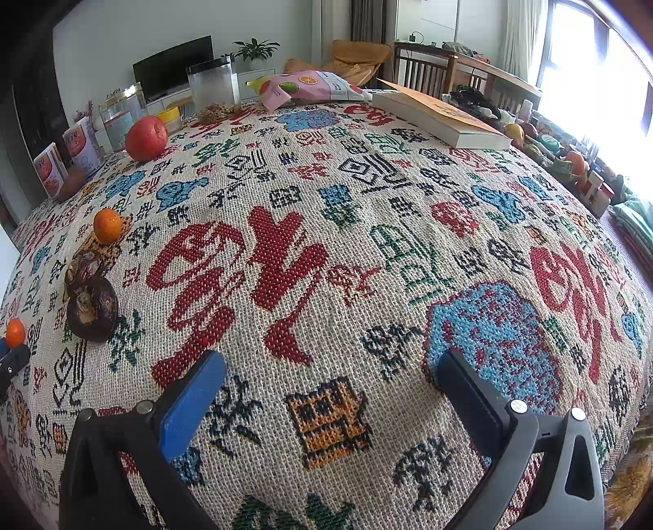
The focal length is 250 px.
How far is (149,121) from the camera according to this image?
0.222 metres

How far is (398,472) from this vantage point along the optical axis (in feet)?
0.261

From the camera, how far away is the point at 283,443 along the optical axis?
8.8 cm

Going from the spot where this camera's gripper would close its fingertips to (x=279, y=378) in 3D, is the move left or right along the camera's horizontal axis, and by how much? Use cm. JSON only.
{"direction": "left", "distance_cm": 2.4}

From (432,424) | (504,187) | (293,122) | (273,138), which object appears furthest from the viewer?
(293,122)

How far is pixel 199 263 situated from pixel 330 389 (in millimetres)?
111

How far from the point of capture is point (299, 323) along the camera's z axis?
0.121 metres

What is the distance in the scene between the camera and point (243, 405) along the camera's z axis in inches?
3.83

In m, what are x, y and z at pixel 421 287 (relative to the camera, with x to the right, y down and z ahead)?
(0.051, 0.004, 0.133)

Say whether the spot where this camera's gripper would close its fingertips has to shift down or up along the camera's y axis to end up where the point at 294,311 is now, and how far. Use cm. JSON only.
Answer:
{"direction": "up", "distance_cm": 2.1}

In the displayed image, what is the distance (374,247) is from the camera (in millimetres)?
152

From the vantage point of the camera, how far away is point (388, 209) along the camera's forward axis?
6.87 inches

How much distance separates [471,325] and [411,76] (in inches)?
87.78

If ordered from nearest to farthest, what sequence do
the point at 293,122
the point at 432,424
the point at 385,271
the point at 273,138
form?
the point at 432,424 → the point at 385,271 → the point at 273,138 → the point at 293,122

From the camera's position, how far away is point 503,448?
0.045 meters

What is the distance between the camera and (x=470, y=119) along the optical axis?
10.78 inches

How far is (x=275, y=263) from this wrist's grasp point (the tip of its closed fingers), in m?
0.059

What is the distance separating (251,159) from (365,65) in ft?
6.622

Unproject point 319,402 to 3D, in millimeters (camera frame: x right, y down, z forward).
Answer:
(-4, 52, 99)

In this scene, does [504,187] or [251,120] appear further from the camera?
[251,120]

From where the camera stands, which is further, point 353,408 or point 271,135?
point 271,135

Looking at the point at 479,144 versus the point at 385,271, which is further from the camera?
the point at 479,144

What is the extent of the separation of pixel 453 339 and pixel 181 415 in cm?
12.5

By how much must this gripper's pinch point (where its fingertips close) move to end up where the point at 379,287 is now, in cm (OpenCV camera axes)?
(2.5, -3.3, 0.4)

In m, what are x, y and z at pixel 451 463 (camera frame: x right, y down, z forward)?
(0.054, 0.080, 0.079)

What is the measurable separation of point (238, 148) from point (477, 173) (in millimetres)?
266

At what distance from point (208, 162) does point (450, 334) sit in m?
0.277
